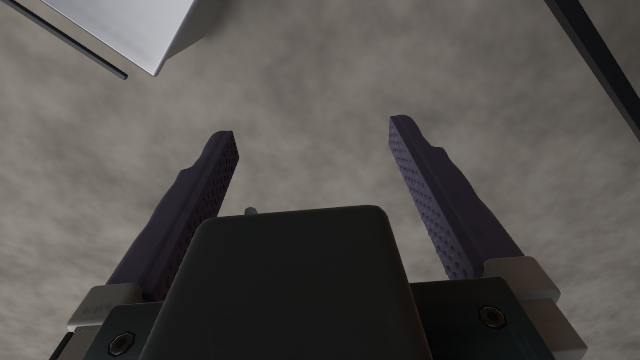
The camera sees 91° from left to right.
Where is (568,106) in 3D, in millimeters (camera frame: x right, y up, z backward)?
(887, 262, -1121)

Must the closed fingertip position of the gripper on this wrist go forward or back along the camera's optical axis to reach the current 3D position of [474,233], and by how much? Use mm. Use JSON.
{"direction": "back", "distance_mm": 81}

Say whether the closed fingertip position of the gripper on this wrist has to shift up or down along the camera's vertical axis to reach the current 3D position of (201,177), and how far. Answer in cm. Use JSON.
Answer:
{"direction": "down", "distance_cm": 2.2}

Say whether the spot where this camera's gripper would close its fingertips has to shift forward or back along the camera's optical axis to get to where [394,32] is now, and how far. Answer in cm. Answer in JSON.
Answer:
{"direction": "forward", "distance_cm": 80.6}

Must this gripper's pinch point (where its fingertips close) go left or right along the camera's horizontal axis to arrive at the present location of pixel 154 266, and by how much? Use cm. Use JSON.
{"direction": "left", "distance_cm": 4.2}

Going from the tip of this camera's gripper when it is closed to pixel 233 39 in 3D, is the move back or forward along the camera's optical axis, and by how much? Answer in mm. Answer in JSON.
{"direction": "forward", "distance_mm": 805}

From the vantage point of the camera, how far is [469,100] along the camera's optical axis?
3.608 ft

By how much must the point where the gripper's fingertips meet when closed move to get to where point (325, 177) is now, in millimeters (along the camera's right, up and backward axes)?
(26, -13, -1094)

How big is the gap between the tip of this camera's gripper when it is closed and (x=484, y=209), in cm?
9.5

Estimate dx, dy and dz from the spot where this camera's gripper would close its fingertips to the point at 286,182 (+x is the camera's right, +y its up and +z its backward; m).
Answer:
(-0.131, -0.033, -1.102)

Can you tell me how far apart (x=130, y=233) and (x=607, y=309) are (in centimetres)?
258.0

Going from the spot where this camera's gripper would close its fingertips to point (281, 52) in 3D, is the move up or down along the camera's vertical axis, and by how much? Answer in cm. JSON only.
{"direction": "up", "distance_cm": 38.2}

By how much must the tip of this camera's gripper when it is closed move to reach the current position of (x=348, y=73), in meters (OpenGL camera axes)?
(0.098, 0.329, -0.871)

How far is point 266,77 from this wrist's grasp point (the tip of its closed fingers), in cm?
94.3

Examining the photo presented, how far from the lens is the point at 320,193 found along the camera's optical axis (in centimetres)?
130.4

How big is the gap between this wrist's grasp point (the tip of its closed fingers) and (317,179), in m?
1.098

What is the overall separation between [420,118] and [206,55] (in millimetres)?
755

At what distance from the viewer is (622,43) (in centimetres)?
100.8

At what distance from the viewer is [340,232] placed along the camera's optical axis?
0.151 feet

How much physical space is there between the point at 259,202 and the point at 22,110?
0.871 meters
